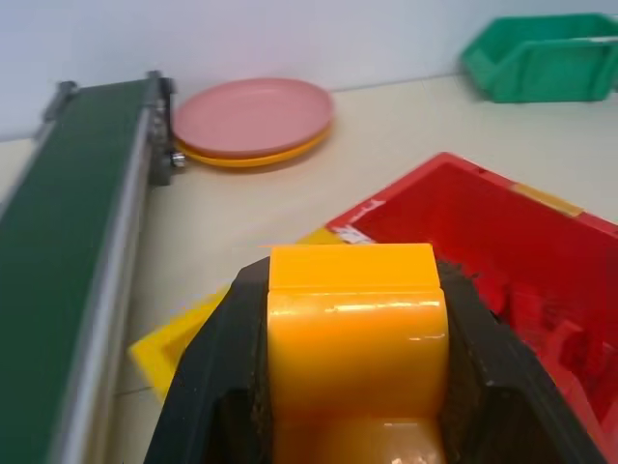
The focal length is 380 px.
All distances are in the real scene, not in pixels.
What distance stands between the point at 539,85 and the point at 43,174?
577 mm

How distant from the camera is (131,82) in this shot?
17.78 inches

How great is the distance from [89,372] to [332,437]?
149 mm

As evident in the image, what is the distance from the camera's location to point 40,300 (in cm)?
21.0

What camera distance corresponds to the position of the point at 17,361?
18.2cm

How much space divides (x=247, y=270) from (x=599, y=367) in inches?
9.53

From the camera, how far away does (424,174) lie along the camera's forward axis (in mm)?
256

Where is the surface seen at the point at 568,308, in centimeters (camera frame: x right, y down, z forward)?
(16.5, 4.8, 24.0)

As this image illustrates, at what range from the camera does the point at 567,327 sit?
9.31 inches

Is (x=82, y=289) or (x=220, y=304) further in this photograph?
(x=82, y=289)

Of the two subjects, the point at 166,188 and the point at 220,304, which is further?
the point at 166,188

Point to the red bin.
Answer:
(541, 255)

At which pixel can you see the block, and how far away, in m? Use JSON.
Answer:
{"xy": [356, 333], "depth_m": 0.068}

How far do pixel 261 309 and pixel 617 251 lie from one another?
0.228m

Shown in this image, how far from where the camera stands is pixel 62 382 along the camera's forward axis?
172mm

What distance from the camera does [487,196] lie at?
252 mm

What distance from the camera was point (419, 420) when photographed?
0.240 ft

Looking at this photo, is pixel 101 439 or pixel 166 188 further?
pixel 166 188

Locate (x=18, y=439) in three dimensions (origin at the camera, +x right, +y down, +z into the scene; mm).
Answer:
(-119, 85, 154)
